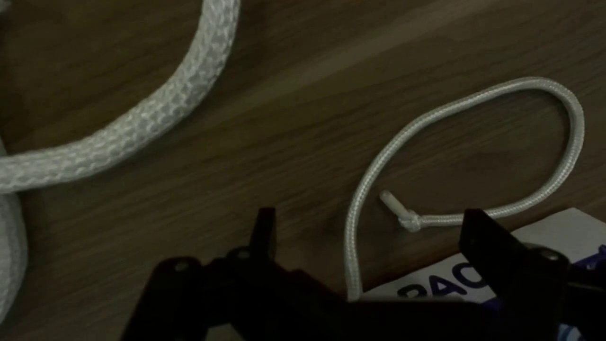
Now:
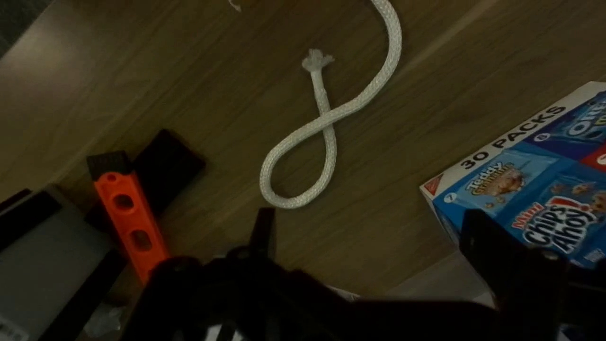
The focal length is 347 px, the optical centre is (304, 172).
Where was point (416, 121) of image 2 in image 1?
[252, 219]
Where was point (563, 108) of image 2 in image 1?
hidden
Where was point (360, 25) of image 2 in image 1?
out of view
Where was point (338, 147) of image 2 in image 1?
[44, 244]
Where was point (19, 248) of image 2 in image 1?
out of view
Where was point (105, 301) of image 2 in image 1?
out of view
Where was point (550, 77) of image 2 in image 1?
[508, 190]
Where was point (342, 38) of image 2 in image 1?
out of view
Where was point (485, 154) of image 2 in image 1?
hidden
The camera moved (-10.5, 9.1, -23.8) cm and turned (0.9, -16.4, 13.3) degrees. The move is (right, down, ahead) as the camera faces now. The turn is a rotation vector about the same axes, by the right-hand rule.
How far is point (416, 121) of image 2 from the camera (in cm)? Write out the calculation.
In image 1: (252, 219)
Lens distortion: small
Without the rotation = (252, 219) rotated by (-0.9, 16.4, -13.3) degrees = (364, 224)
Shift in y = 224 - 121 = 103 px
Pixels from centre = 224 - 172 = 52 px
Depth = (focal length · move down - pixels from centre · move ahead) / shift = (347 · 9.1 - 52 · (-23.8)) / 103 = (3157.7 - (-1237.6)) / 103 = 4395.3 / 103 = 42.7 cm
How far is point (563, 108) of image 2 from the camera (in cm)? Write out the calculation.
In image 1: hidden, so can't triangulate
Estimated depth ≈ 40.7 cm
